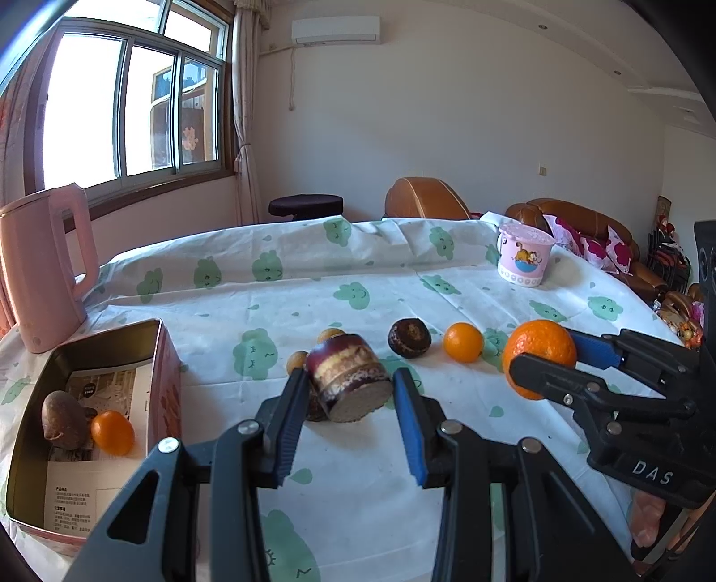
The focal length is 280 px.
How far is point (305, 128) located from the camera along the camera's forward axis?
2.060 m

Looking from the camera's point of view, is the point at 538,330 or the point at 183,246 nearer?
the point at 538,330

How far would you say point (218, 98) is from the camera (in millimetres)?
1528

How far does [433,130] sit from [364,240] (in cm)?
232.3

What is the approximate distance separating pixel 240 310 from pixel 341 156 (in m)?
2.328

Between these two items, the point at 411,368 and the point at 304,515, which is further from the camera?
the point at 411,368

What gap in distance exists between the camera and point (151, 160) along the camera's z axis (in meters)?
1.135

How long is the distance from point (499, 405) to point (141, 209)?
1.590 m

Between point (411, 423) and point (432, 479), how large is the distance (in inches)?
0.89

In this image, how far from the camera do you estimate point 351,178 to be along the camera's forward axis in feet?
7.539

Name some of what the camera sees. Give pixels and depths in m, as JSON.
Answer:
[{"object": "open tin box", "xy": [166, 390], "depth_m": 0.159}, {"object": "bench", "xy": [307, 205], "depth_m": 1.904}]

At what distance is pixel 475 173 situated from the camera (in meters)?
2.196

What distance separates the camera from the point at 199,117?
148.8cm

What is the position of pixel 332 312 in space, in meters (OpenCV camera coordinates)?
(-0.020, 0.007, 0.306)

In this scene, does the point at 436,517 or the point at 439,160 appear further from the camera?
the point at 439,160

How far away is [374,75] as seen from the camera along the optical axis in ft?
5.862

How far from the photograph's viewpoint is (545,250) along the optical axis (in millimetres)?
347

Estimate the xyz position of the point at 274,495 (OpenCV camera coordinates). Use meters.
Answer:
(-0.045, 0.111, 0.129)
